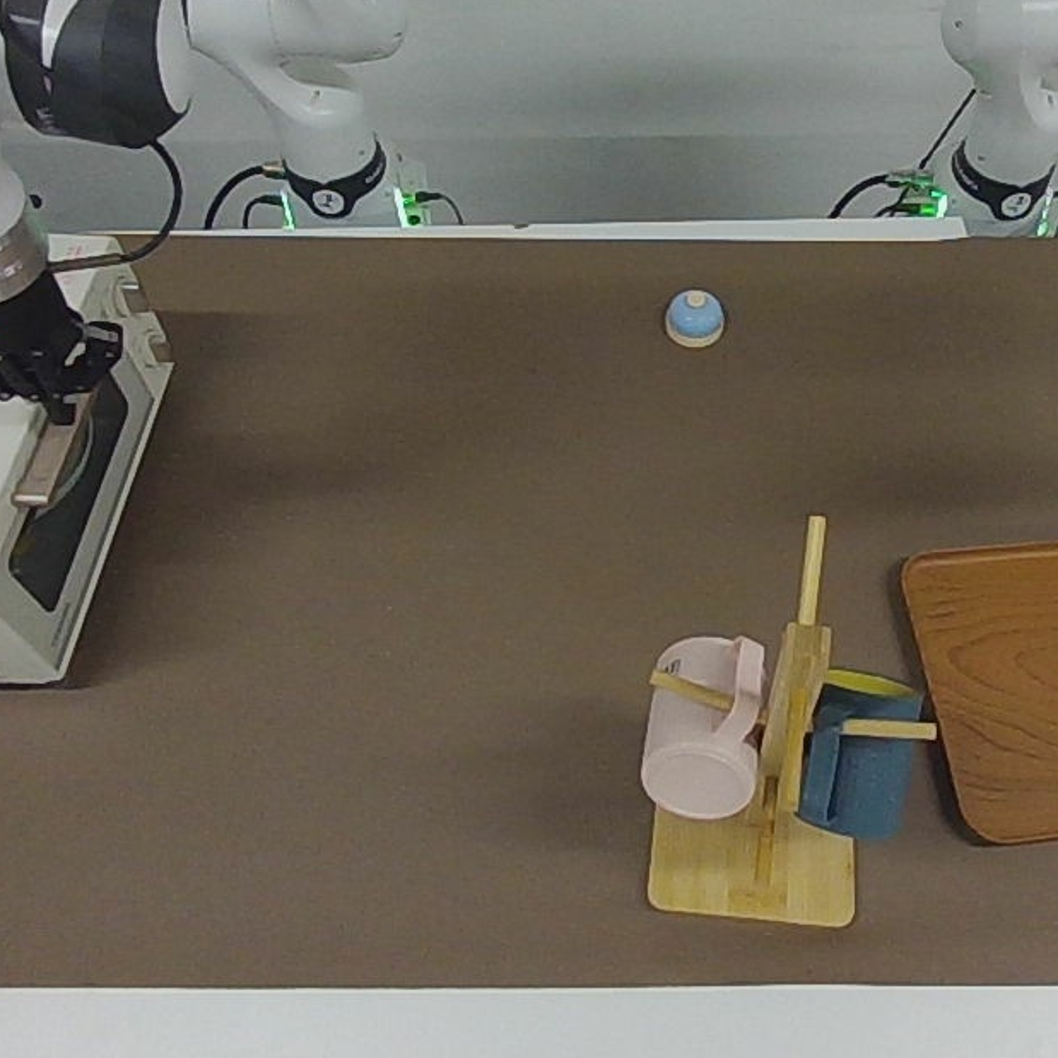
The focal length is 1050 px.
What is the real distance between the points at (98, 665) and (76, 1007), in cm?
27.5
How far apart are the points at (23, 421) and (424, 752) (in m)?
0.415
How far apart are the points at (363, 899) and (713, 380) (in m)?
0.597
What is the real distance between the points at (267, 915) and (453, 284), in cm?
67.5
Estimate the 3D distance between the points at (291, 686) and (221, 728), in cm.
6.4
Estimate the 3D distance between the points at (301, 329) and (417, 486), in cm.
25.6
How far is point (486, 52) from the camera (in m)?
1.735
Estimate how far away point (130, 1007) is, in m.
0.769
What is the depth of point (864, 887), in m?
0.824
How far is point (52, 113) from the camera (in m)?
0.619
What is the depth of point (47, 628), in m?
0.872
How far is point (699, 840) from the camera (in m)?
0.836
